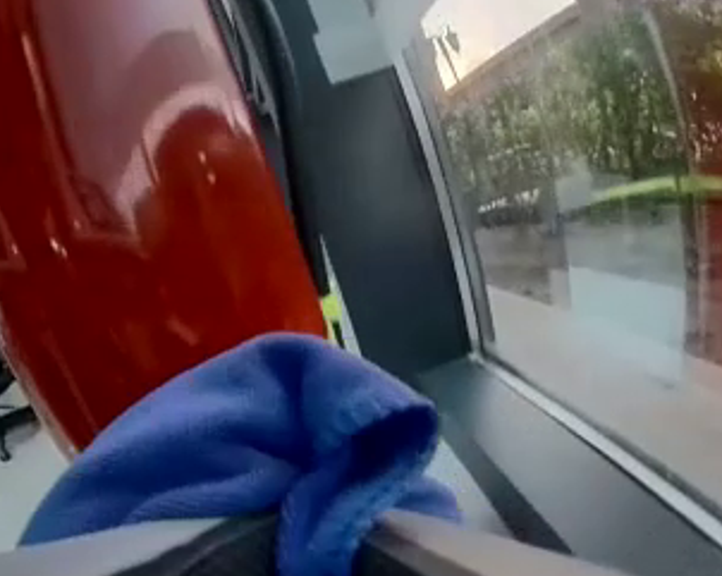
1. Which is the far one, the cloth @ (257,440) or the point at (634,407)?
point at (634,407)
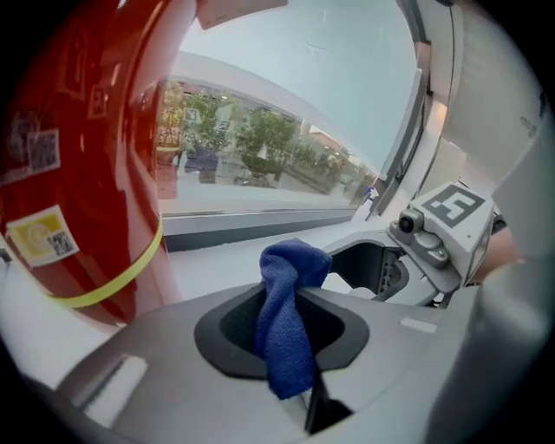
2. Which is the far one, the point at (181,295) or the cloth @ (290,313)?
point at (181,295)
